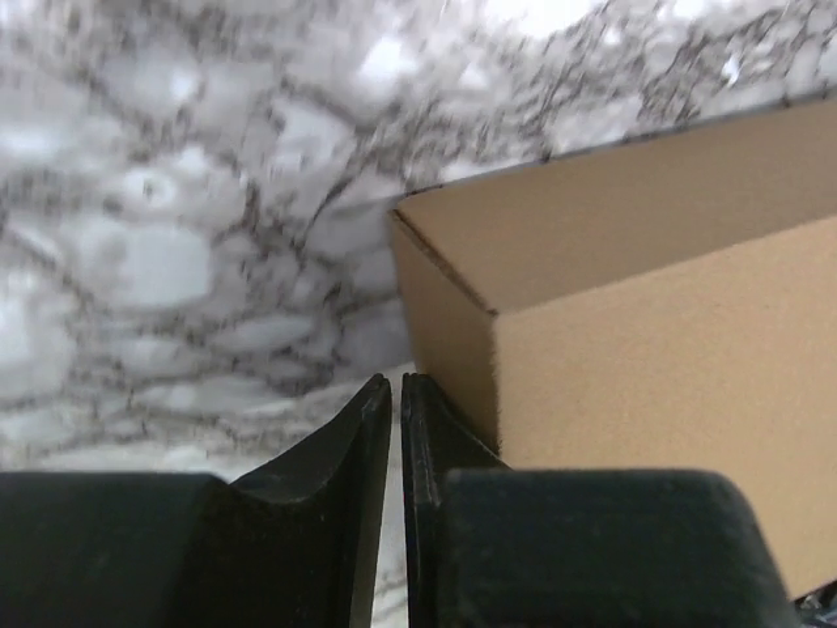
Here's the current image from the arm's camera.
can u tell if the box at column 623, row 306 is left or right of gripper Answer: right
